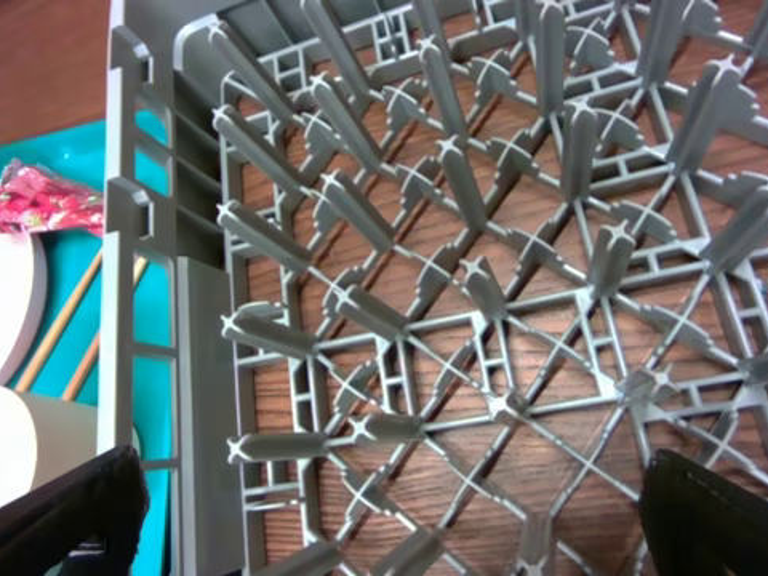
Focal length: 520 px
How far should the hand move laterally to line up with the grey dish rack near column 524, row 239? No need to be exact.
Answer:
Right by 7 cm.
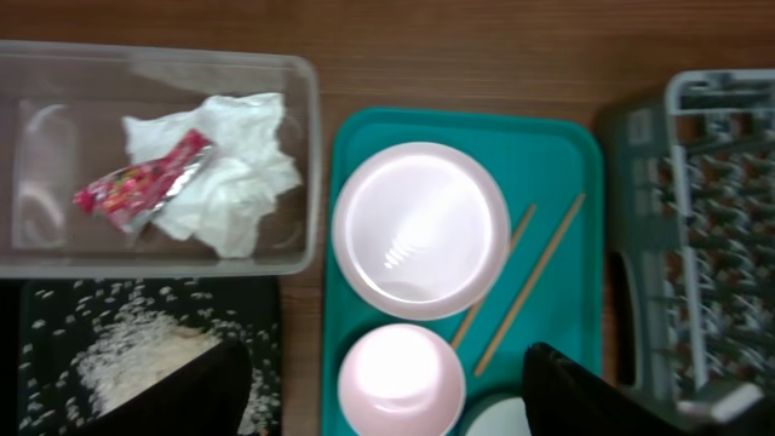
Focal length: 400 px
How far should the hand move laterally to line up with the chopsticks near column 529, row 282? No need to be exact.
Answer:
Right by 16 cm.
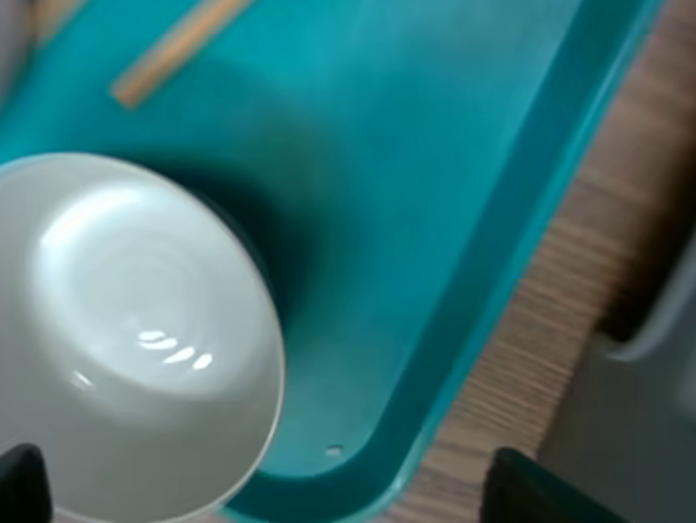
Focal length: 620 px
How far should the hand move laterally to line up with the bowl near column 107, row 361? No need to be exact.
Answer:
Left by 6 cm.
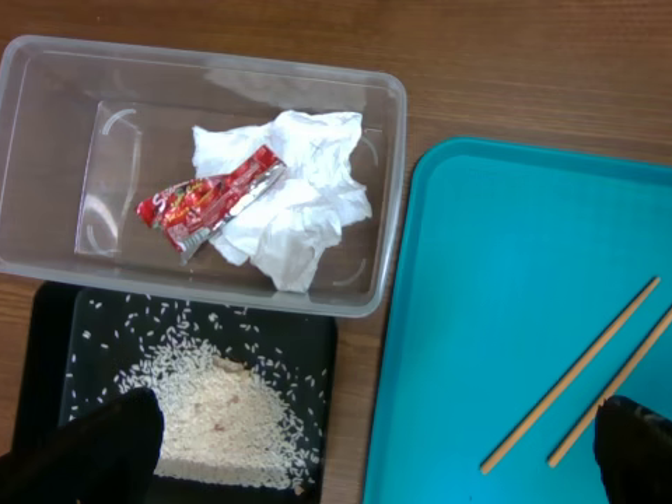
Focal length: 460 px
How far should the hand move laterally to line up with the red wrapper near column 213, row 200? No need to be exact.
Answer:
Left by 15 cm.
